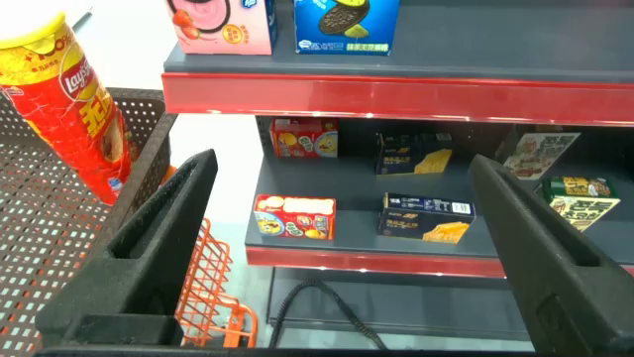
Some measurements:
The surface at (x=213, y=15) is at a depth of 26.9 cm.
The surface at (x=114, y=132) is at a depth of 30.3 cm.
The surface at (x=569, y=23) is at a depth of 33.8 cm.
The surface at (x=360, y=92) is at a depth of 29.0 cm.
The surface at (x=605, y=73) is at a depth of 28.3 cm.
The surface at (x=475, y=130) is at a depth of 67.4 cm.
